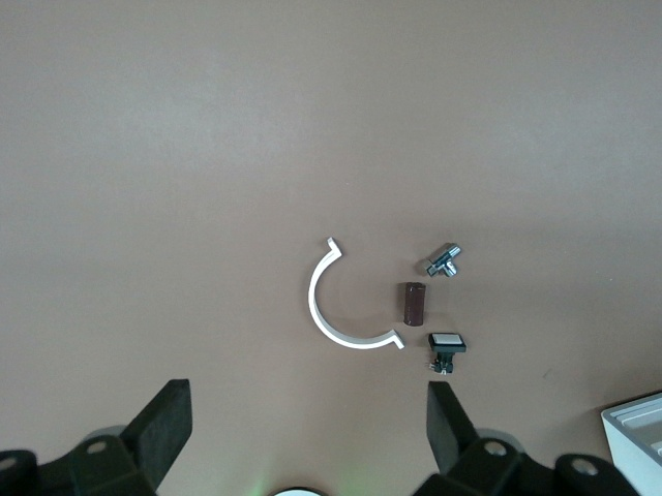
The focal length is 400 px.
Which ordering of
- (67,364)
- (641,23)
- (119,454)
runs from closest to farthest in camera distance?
1. (119,454)
2. (641,23)
3. (67,364)

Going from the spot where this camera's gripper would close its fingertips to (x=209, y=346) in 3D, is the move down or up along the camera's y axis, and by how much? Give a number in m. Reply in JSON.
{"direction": "down", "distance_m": 0.087}

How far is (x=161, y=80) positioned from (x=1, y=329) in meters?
0.468

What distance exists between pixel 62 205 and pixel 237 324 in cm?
31.3

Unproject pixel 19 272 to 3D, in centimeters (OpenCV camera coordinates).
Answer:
(-48.4, 3.0, 61.0)

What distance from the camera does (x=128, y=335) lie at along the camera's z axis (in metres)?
0.631

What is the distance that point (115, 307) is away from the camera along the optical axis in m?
0.621

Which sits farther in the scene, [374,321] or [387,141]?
[374,321]

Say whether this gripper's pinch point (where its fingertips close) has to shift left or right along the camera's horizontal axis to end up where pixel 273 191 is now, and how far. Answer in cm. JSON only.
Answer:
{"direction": "left", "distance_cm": 7.8}

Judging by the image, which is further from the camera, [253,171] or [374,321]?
[374,321]

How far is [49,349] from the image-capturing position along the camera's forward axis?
63.7cm

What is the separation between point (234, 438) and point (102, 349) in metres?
0.258

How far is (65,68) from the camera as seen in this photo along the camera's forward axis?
0.548m

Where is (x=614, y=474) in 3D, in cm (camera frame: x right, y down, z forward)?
(7.3, 5.8, 10.3)

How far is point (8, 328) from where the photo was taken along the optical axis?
2.063 ft

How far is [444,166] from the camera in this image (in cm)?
57.3

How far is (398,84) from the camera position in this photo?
549mm

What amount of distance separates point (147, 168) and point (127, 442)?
1.760 feet

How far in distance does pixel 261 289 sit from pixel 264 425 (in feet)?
0.773

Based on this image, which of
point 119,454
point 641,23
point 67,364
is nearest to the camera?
point 119,454

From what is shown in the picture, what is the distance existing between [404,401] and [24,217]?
65.1 centimetres

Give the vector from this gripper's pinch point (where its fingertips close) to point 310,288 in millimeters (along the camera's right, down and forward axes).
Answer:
(-24, -8, 431)

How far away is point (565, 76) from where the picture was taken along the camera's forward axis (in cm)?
54.5

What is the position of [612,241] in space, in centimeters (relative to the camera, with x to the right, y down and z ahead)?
(41.7, -1.7, 59.4)

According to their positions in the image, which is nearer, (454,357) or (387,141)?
(387,141)

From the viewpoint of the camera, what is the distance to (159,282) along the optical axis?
612 millimetres

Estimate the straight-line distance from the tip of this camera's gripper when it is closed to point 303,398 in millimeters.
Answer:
520
